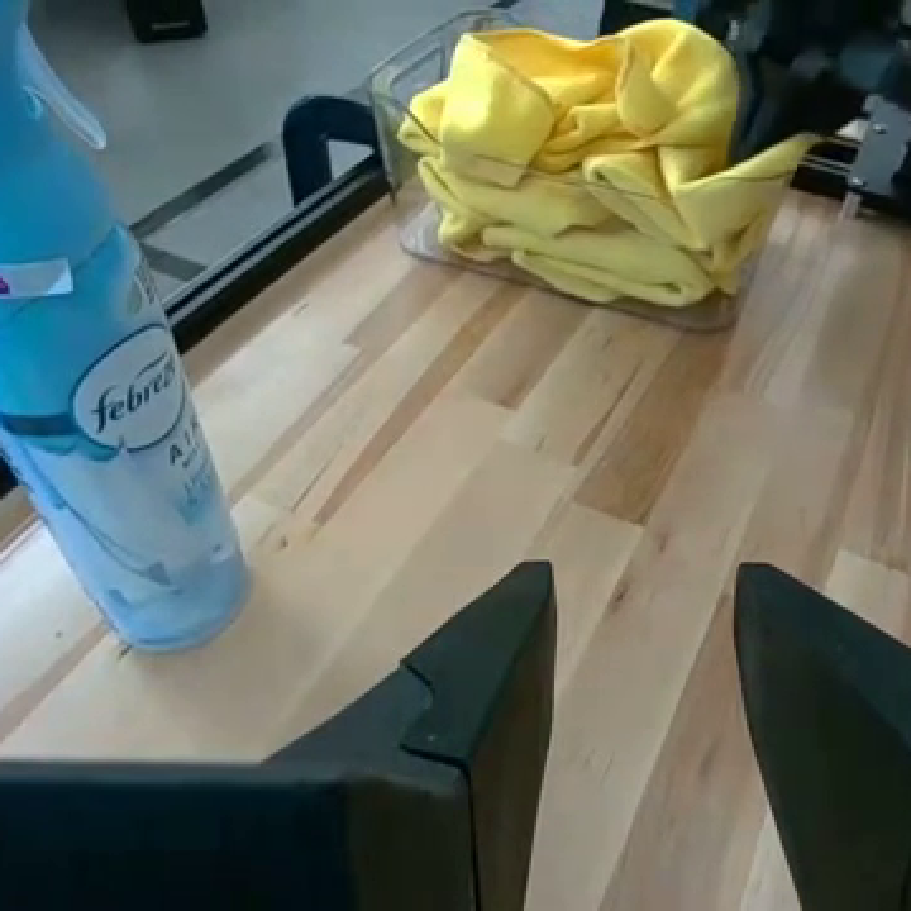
How far do the arm's fingertips sit from the tall light-blue plastic spray bottle, in cm? A rough figure will do. Answer in a sentence.
Distance is 20 cm.
